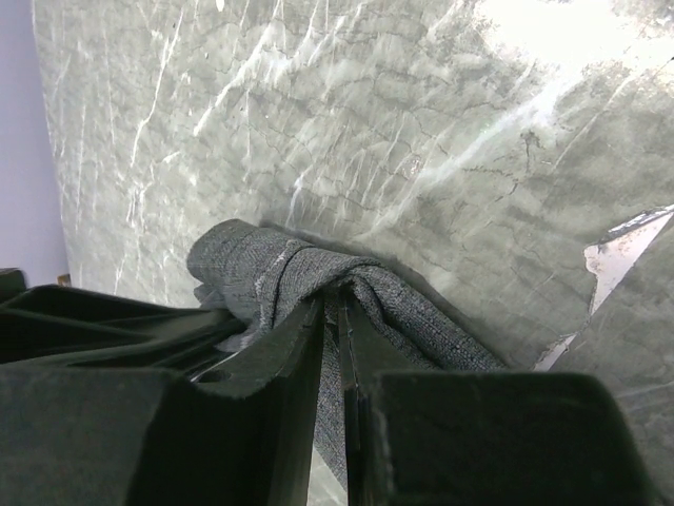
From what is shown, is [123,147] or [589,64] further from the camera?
[123,147]

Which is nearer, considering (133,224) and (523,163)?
(523,163)

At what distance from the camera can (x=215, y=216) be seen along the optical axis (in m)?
0.223

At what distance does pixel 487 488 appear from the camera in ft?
0.094

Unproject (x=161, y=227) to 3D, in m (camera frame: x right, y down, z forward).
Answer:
(-0.125, -0.016, 0.280)

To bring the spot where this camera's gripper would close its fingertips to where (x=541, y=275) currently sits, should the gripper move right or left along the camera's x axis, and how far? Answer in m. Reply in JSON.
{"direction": "right", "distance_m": 0.056}

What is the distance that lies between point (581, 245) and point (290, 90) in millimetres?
114

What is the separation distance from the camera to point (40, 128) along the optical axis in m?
0.462

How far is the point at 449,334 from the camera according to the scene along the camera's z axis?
0.125 metres

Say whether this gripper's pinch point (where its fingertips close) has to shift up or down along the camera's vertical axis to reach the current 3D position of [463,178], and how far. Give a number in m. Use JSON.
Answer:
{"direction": "up", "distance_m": 0.039}

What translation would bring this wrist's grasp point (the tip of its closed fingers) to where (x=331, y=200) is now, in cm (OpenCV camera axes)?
(0.0, -3.7, 0.7)

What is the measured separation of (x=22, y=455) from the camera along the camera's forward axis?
0.030 meters

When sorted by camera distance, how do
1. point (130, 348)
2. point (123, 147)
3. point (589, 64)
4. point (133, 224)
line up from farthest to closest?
point (133, 224) > point (123, 147) > point (130, 348) > point (589, 64)

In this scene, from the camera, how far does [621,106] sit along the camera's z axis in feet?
0.283

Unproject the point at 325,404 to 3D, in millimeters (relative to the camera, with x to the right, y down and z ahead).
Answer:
(-7, 58, 155)

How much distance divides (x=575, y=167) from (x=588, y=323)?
0.126ft

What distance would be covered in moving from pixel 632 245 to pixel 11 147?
58.3 centimetres

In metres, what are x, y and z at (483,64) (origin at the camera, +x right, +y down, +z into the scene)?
(0.035, -0.047, 0.104)

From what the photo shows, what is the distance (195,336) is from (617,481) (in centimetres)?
13.9

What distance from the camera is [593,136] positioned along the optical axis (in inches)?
3.59

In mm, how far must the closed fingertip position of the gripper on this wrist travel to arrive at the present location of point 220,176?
100

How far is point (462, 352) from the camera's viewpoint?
0.123m

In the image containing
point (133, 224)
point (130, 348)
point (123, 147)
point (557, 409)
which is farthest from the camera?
point (133, 224)

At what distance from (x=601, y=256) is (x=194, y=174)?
0.200 meters

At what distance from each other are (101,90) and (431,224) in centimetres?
28.8

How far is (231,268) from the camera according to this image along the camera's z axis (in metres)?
0.162

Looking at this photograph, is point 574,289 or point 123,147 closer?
point 574,289
